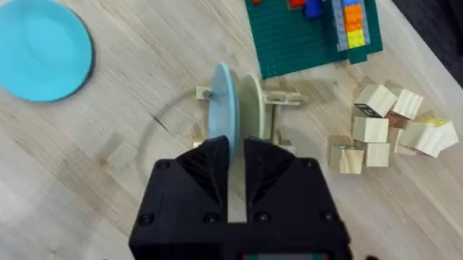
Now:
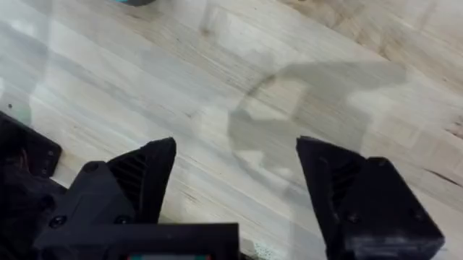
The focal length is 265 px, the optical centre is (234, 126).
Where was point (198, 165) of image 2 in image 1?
out of view
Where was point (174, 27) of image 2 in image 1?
[64, 145]
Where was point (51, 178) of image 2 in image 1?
out of view
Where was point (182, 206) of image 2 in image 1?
out of view
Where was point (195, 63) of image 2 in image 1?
[79, 193]
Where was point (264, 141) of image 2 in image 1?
out of view
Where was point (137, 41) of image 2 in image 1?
[6, 146]
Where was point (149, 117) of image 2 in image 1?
out of view
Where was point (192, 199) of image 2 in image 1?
out of view
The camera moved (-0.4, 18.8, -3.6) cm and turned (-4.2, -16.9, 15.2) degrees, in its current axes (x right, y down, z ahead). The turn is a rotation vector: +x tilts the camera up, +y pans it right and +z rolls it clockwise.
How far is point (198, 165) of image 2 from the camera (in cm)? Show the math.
Match in image 1: out of view, so can't triangulate
Depth by eye ~ 43.8 cm
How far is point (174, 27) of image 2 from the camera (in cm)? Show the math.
Match in image 1: (64, 145)
Lens distortion: small
Without the rotation = (64, 145) rotated by (4.2, 16.9, -15.2) degrees = (166, 153)
Parallax in y = 153 - 27 = 126 px
Pixels from centre = 153 - 126 = 27 px
Depth = (focal length * move down - pixels from centre * move ahead) / parallax = (265 * 18.8 - 27 * (-3.6)) / 126 = (4982 - (-97.2)) / 126 = 5079.2 / 126 = 40.3 cm
